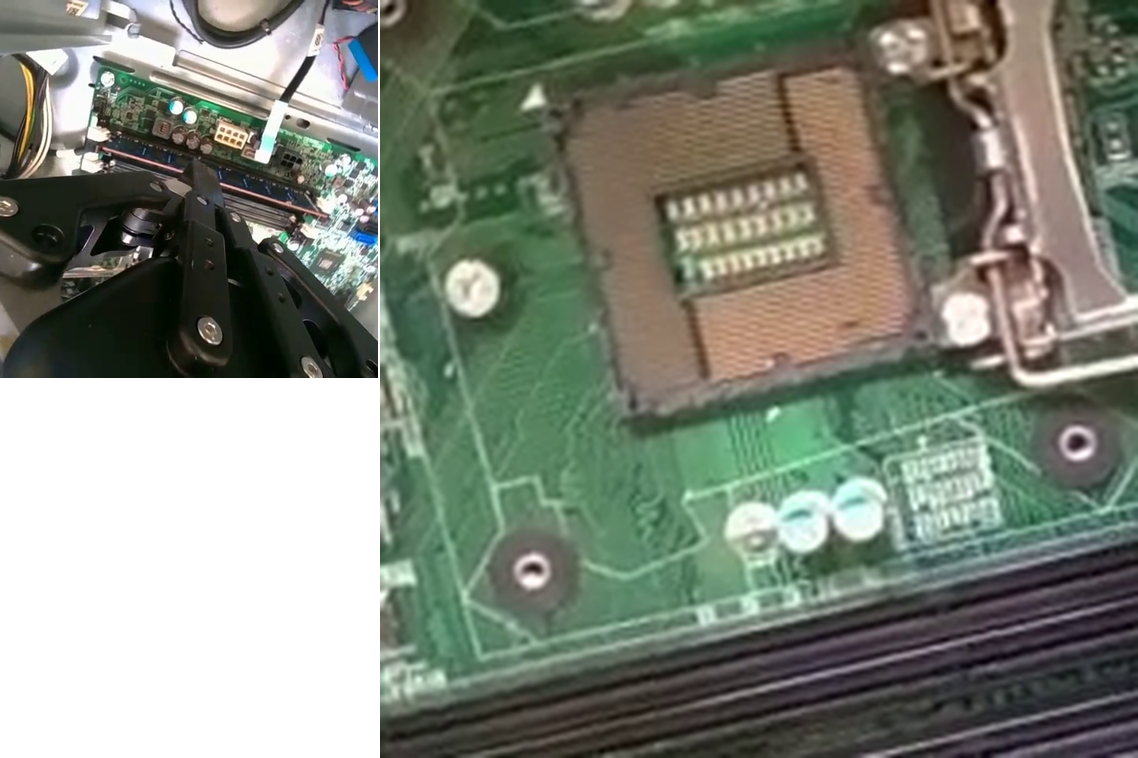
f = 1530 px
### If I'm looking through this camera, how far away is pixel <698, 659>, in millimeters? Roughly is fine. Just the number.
200

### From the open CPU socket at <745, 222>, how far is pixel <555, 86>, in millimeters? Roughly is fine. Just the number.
30

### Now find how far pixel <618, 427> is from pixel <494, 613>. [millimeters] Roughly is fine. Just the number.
30

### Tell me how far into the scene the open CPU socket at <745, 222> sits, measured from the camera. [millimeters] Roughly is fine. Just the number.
203

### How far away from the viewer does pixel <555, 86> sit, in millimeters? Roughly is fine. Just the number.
205

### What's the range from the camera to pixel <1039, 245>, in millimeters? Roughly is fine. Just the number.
193

